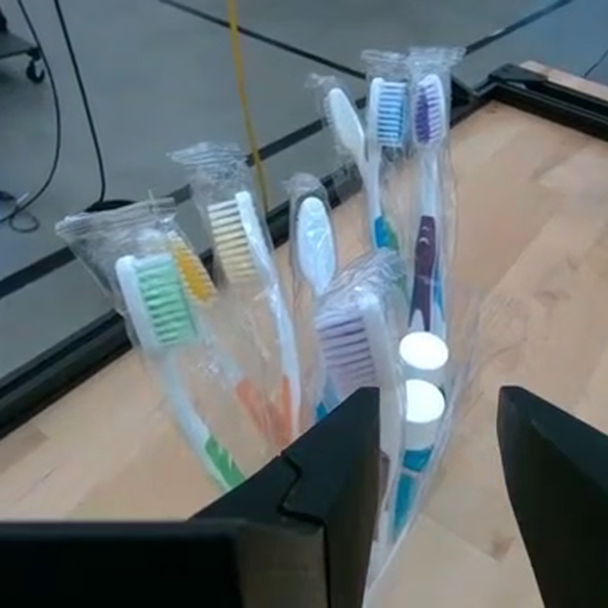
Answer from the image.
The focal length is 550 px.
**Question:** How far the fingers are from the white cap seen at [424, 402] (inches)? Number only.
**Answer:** 4.4

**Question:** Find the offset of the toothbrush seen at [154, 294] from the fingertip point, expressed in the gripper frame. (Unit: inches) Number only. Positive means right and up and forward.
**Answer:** [-2.8, 0.4, 1.6]

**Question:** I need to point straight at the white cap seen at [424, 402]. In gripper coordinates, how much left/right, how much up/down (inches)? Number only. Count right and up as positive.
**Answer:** [0.2, -2.2]

